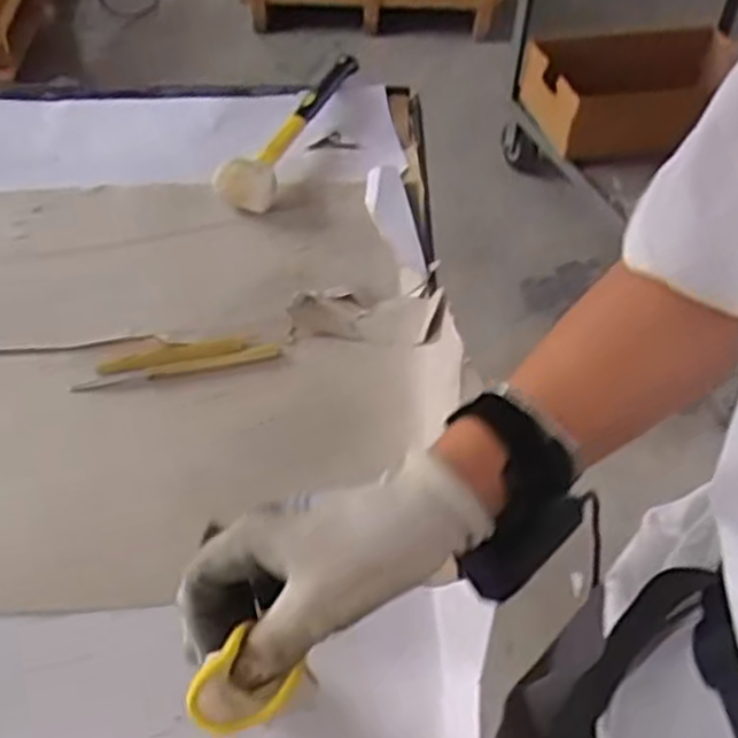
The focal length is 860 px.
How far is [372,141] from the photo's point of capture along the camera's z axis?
1.01 m

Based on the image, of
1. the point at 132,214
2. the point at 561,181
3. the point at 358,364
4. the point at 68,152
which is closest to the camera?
the point at 358,364

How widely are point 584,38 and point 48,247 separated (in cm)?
201.2

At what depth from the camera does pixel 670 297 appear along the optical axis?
1.356 ft

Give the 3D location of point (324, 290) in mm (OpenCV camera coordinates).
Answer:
(-44, -75, 821)

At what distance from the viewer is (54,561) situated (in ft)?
2.01

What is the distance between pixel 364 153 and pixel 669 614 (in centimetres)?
71.2

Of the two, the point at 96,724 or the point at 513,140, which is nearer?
the point at 96,724

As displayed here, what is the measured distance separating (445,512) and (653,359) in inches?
4.91

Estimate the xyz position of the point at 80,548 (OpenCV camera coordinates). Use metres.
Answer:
(-0.214, 0.132, 0.622)

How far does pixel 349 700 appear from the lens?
1.801 ft

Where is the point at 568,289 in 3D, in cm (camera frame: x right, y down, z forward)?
(51.1, -20.4, 223.6)

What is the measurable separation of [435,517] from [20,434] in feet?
1.44

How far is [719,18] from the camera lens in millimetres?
2585

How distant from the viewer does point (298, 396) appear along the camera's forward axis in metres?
0.73

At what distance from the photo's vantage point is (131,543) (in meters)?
0.63

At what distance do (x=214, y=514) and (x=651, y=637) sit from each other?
1.155ft

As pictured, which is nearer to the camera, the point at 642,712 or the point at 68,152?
the point at 642,712

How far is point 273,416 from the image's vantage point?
0.71m

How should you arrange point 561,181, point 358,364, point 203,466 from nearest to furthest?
point 203,466 < point 358,364 < point 561,181

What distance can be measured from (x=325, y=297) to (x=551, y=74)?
167.9 centimetres

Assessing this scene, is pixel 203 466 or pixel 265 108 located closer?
pixel 203 466

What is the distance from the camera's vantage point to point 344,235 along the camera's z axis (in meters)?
0.89
